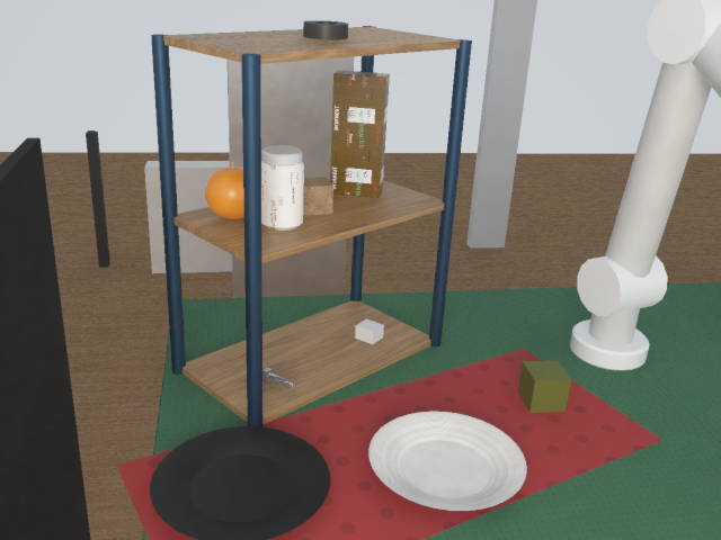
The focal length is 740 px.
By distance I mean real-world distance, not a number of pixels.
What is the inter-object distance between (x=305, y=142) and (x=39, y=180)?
43.01 inches

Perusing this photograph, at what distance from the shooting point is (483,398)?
1.12 m

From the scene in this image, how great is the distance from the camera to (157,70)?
0.96 meters

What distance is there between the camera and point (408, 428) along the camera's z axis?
3.344 feet

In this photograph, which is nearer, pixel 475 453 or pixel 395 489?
pixel 395 489

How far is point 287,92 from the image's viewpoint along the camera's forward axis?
216.2 cm

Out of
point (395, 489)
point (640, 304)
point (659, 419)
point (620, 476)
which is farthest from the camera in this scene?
point (640, 304)

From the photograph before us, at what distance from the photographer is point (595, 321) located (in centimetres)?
123.7

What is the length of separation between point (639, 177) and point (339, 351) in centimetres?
53.9

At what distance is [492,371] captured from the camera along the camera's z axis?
1197 mm

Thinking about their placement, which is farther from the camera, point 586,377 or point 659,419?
point 586,377

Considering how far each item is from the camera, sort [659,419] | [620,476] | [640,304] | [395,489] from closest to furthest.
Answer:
[395,489], [620,476], [659,419], [640,304]

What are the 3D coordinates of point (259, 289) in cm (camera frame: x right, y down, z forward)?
(-12.7, 2.5, 93.5)

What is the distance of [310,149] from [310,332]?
108.5 centimetres

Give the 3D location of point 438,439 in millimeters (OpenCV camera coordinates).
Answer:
(108, 233, 1015)

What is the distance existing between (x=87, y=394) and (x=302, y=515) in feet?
5.88

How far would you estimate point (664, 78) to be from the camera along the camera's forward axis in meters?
1.04

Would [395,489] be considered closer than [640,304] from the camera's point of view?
Yes

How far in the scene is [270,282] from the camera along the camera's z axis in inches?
94.31

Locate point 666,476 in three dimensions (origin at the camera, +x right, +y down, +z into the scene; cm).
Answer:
(40.2, 27.2, 97.3)

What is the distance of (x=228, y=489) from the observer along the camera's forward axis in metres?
0.90

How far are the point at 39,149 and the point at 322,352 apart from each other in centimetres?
58.2

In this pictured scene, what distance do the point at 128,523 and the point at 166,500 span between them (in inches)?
45.88
